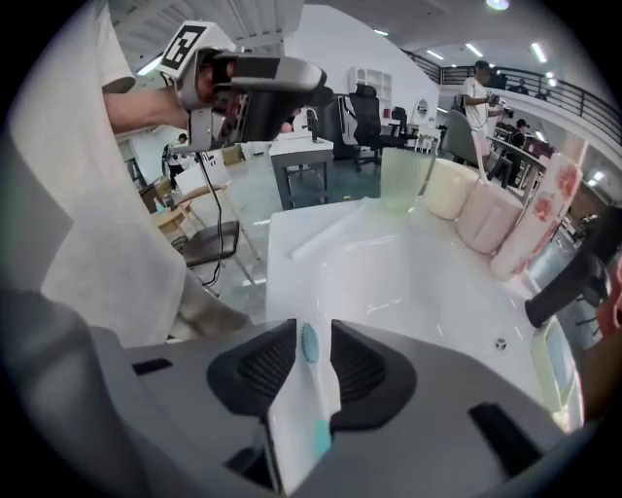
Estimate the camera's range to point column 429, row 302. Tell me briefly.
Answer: Roughly 129 millimeters.
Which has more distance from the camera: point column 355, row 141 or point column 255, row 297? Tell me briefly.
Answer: Point column 355, row 141 is the farther one.
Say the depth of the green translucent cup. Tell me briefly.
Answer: Around 206 millimeters.
